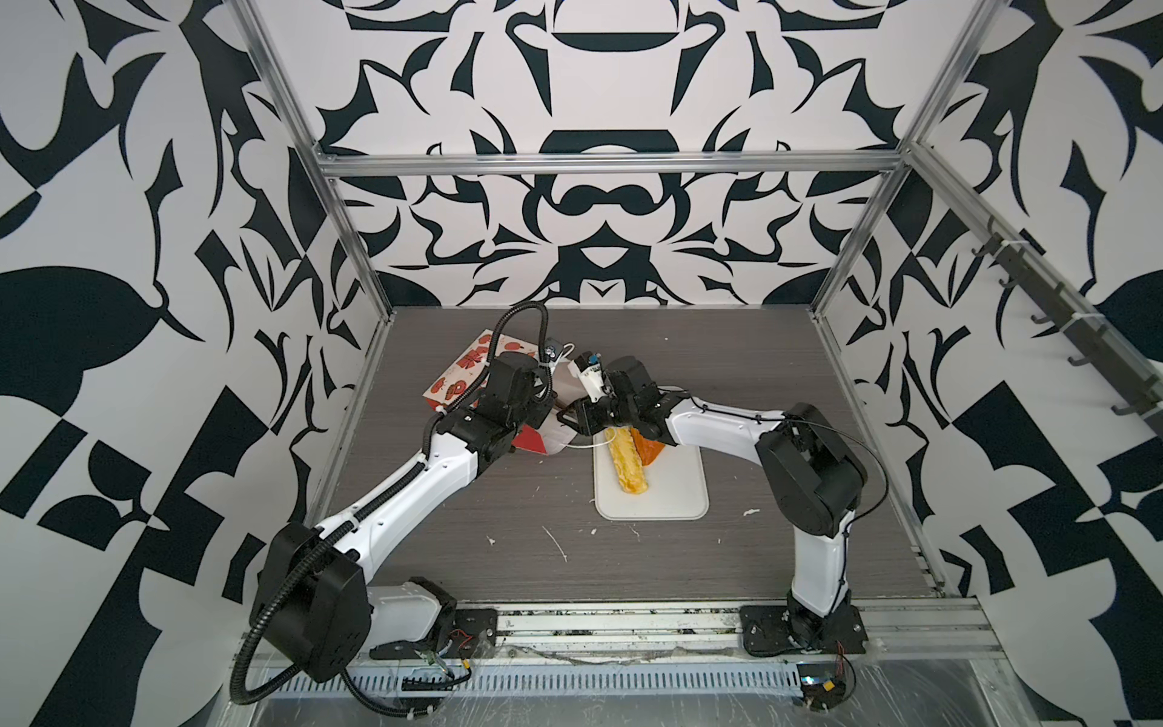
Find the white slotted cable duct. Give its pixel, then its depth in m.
(372, 681), 0.713 m
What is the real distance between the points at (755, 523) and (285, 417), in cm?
91.9
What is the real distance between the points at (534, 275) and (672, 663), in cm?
88.2
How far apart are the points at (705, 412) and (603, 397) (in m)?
0.24
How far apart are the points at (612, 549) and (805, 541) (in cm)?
37.2
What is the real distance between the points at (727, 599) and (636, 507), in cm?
21.4
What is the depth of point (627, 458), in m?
0.92
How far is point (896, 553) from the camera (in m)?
0.85
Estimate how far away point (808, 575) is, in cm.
61.6
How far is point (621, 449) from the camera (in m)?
0.93
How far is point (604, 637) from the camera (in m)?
0.76
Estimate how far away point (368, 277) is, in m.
1.16
